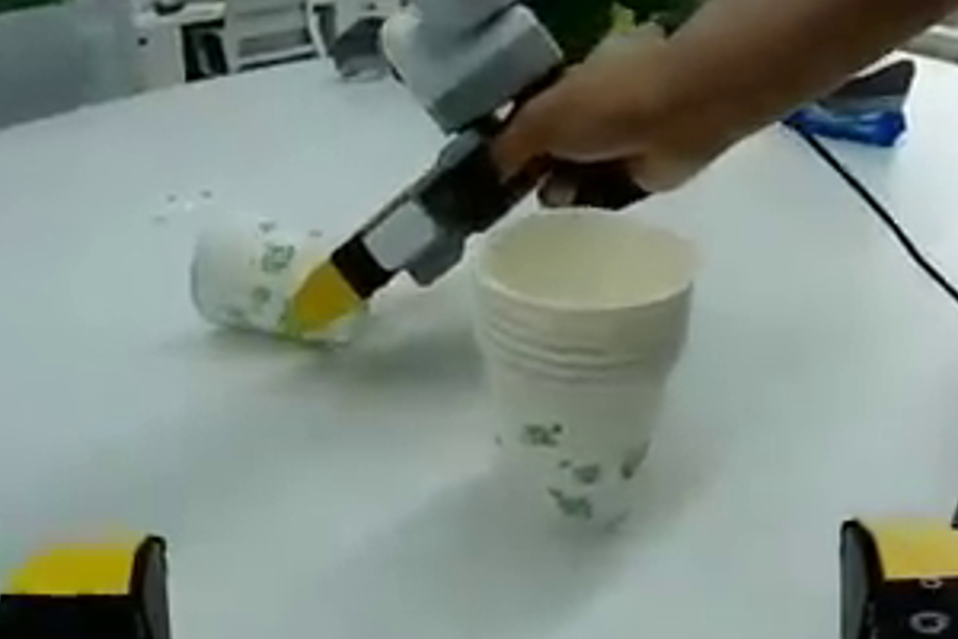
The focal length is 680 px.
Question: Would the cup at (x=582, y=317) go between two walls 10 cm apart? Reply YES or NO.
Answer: YES

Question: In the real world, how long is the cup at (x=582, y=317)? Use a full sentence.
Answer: The longest visible dimension of the cup at (x=582, y=317) is 11.0 cm.

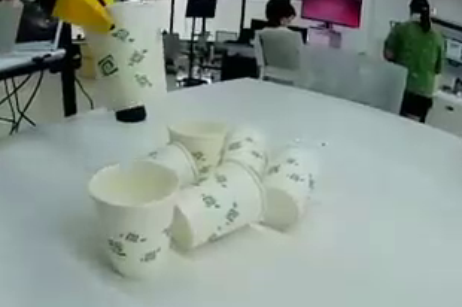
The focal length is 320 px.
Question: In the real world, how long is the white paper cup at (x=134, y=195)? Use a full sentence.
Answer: The longest visible dimension of the white paper cup at (x=134, y=195) is 9.6 cm.

